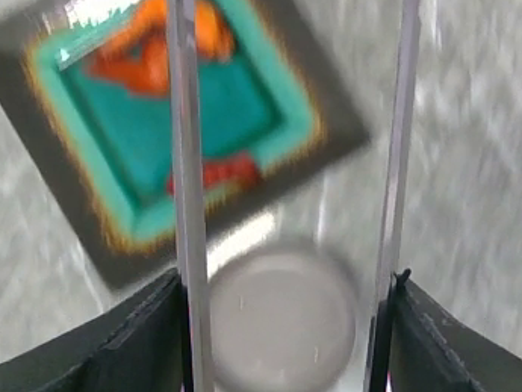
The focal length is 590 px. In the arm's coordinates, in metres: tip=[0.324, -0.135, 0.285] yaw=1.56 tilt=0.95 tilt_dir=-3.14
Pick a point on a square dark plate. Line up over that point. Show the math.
Square dark plate: pixel (276, 103)
Where the gripper would land: (314, 267)
Offset right in the picture ~ -0.028 m
Offset up in the picture ~ 0.114 m
Picture right, in the arm's axes = (cos(yaw), sin(yaw)) = (cos(1.56), sin(1.56)) = (0.011, 1.000)
Picture up, in the arm's axes = (-sin(yaw), cos(yaw)) = (-1.000, 0.011)
Move = offset right * picture right + offset up * picture up = -0.028 * (0.011, 1.000) + 0.114 * (-1.000, 0.011) = (-0.114, -0.027) m
Target = tip + move = (0.324, -0.135) + (-0.114, -0.027) = (0.210, -0.162) m
Distance to move = sqrt((-0.114)**2 + (-0.027)**2) = 0.117 m
Already lined up (within 0.02 m)? 0.117 >= 0.02, so no
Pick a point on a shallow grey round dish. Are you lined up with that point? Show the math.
Shallow grey round dish: pixel (282, 300)
Where the gripper would land: (314, 267)
Offset right in the picture ~ -0.023 m
Offset up in the picture ~ -0.023 m
Picture right, in the arm's axes = (cos(yaw), sin(yaw)) = (cos(1.56), sin(1.56)) = (0.011, 1.000)
Picture up, in the arm's axes = (-sin(yaw), cos(yaw)) = (-1.000, 0.011)
Move = offset right * picture right + offset up * picture up = -0.023 * (0.011, 1.000) + (-0.023) * (-1.000, 0.011) = (0.023, -0.023) m
Target = tip + move = (0.324, -0.135) + (0.023, -0.023) = (0.347, -0.158) m
Distance to move = sqrt(0.023**2 + (-0.023)**2) = 0.033 m
Lined up (within 0.02 m)? 0.033 >= 0.02, so no
